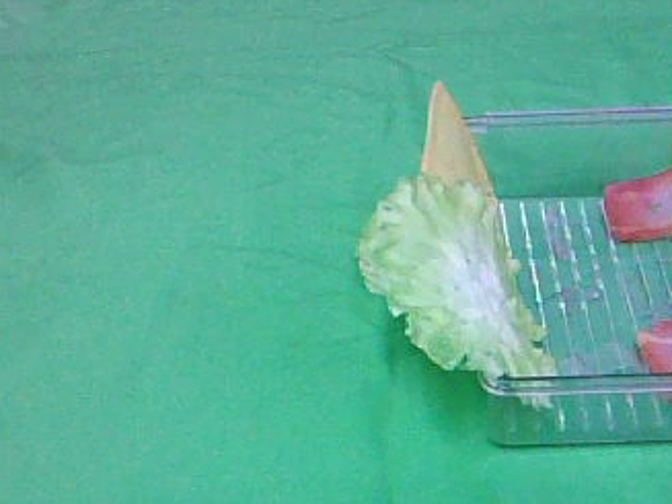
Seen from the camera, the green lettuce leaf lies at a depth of 0.44 metres.
